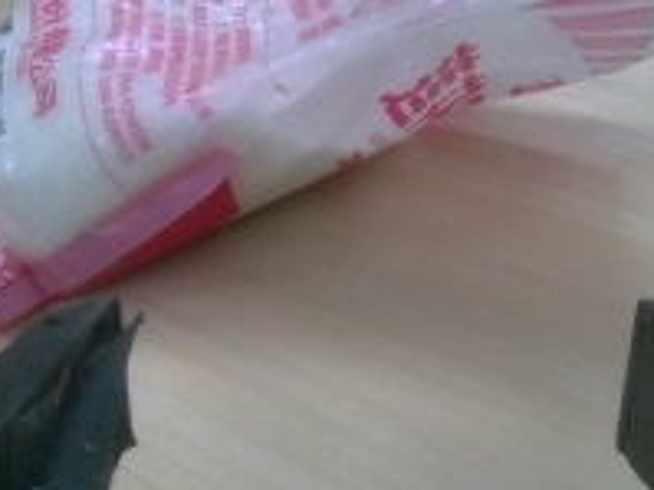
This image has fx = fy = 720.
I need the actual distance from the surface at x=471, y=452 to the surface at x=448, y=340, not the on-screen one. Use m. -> roughly 0.030 m
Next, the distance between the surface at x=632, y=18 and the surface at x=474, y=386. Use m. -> roughly 0.086 m
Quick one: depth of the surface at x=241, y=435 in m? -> roughly 0.156 m
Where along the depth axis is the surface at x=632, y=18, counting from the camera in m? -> roughly 0.156 m
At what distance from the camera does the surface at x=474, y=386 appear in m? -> roughly 0.161 m
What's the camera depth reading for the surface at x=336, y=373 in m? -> roughly 0.165 m
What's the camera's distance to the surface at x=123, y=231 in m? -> roughly 0.170 m
